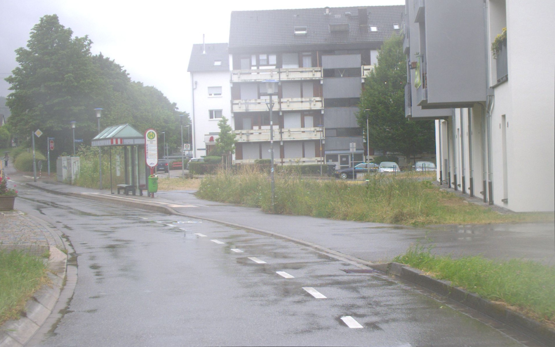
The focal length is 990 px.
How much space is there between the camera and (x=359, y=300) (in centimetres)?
1076

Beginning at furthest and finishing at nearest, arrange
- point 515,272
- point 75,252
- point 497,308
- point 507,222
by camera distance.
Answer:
point 507,222
point 75,252
point 515,272
point 497,308

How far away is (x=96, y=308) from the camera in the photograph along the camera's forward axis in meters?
10.8

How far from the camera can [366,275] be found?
13492mm

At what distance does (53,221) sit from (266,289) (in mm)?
16747

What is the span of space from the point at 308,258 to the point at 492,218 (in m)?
9.77

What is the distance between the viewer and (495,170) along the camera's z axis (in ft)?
103

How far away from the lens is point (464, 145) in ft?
138

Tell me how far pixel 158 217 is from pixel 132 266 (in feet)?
44.2

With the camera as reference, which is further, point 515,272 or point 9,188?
point 9,188

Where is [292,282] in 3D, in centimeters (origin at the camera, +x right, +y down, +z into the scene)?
(21, 143, 1266)

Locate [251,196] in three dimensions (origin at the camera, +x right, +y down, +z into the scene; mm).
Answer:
(-868, 975, 36164)

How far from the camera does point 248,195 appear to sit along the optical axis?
119 ft

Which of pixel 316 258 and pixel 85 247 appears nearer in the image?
pixel 316 258

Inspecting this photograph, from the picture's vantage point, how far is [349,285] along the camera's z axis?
1201cm

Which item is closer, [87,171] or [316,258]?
[316,258]

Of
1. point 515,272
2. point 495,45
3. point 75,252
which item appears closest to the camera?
point 515,272

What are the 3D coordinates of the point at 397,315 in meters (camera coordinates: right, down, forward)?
(1.21, 1.43, 9.82)

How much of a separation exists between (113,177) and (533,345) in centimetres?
4537

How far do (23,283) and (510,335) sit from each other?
508 centimetres

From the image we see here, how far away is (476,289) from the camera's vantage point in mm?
10361

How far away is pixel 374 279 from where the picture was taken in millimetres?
12682

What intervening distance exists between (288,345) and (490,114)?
2438 centimetres
